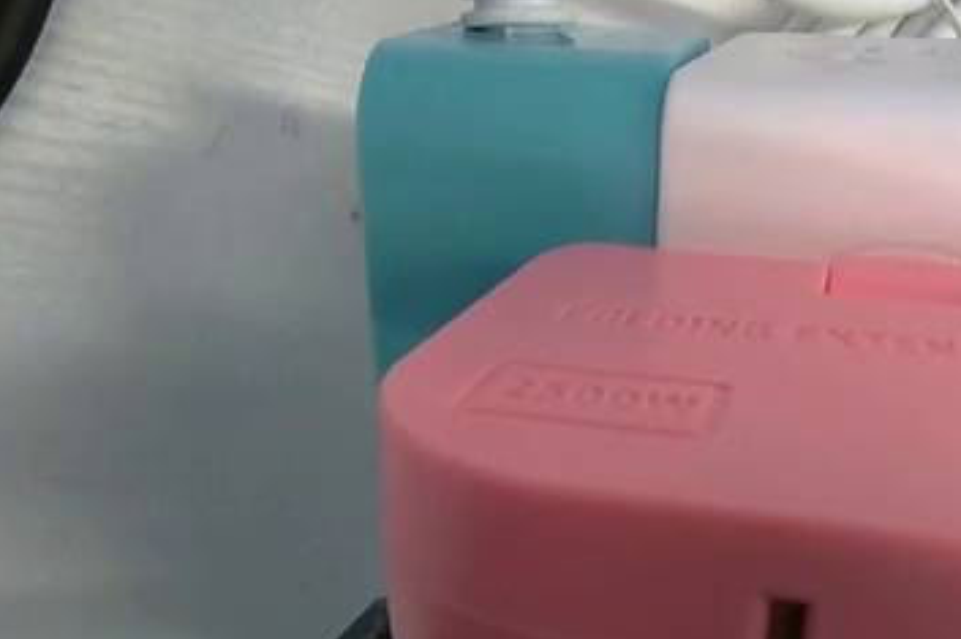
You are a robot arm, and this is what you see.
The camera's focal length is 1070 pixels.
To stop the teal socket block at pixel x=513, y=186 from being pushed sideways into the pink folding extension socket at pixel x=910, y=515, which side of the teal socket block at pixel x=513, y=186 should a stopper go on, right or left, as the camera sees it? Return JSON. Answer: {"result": "right"}
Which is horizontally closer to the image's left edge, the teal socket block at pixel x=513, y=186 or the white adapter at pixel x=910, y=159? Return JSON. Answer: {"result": "the teal socket block"}
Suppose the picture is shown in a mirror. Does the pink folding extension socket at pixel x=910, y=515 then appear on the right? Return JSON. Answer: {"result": "no"}
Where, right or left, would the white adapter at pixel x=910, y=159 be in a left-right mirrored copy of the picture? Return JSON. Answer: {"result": "left"}
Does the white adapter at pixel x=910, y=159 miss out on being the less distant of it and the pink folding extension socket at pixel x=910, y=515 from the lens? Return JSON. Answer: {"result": "yes"}
